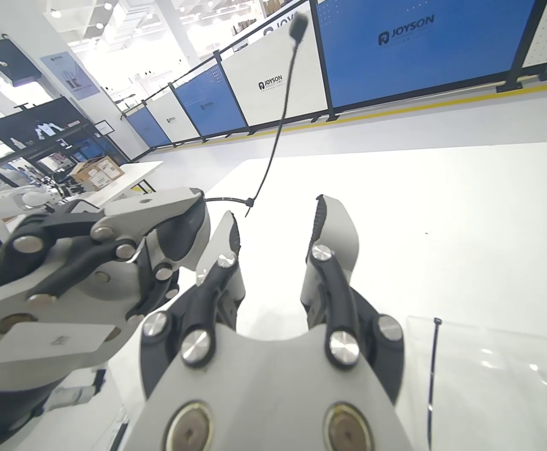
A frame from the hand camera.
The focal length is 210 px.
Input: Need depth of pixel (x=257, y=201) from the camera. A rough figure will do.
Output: 46 centimeters or so.
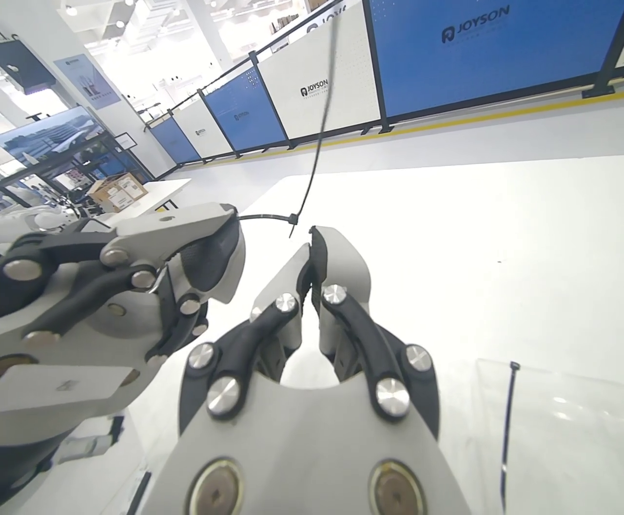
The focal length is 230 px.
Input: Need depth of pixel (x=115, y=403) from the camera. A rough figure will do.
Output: 11 centimeters or so.
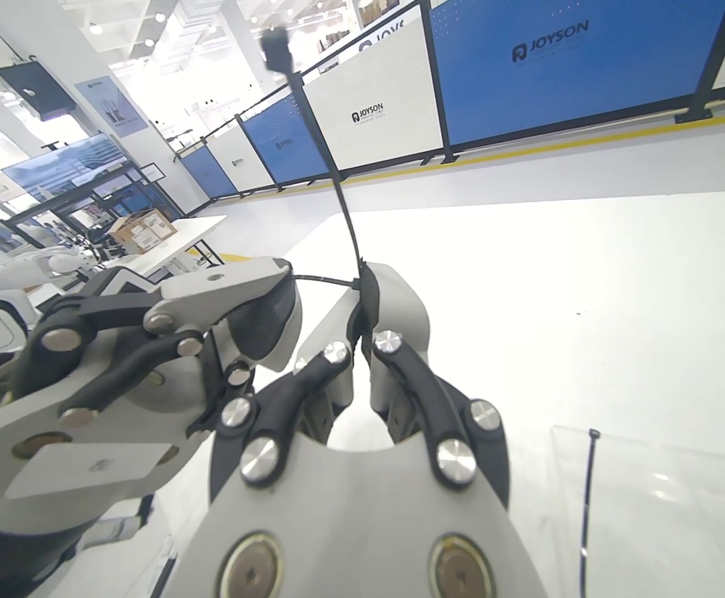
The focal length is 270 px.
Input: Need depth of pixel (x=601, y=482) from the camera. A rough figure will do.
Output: 17 centimeters or so.
